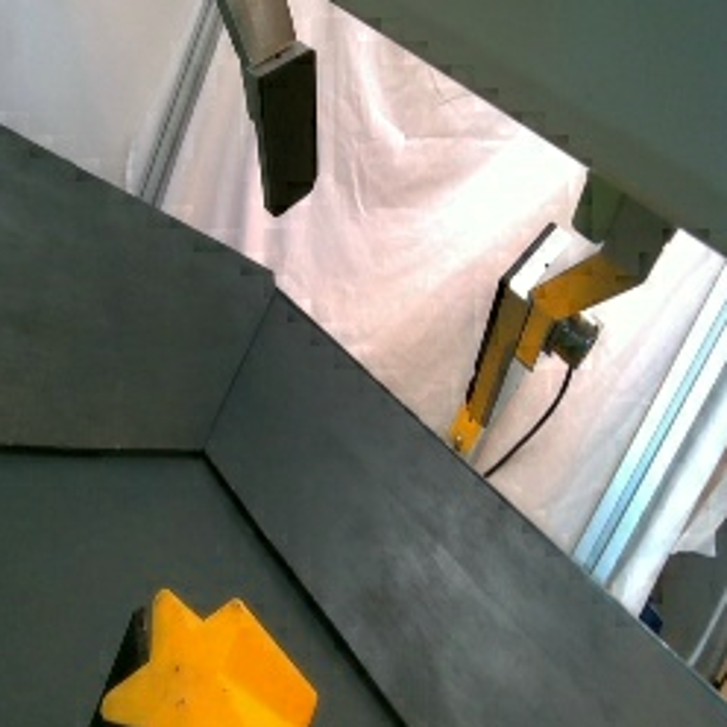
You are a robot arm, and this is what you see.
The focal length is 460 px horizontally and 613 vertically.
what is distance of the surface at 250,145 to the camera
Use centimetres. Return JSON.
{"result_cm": 86.4}
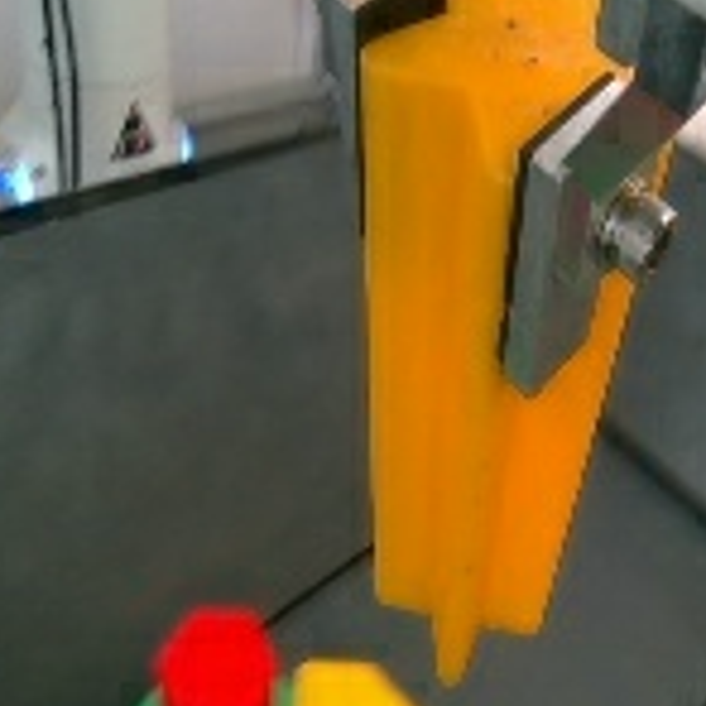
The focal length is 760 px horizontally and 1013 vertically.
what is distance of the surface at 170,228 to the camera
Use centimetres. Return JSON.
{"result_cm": 46.2}
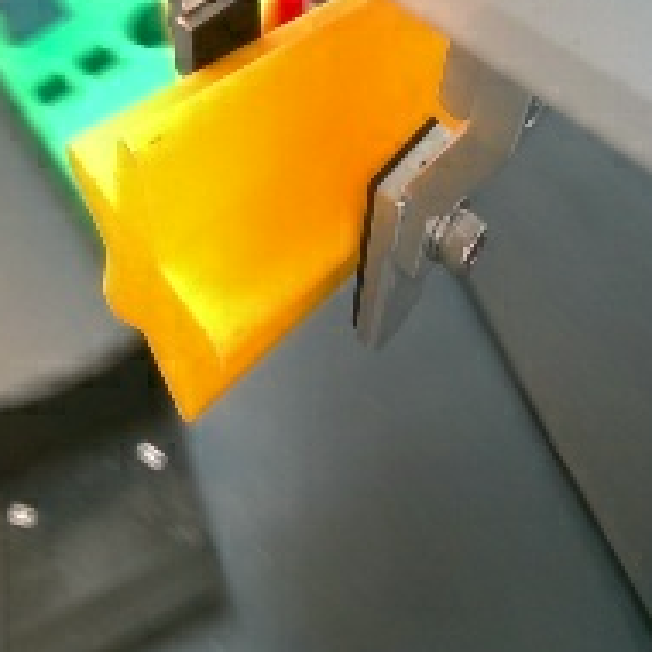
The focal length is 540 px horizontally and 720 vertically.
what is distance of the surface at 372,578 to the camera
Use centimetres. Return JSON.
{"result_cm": 29.8}
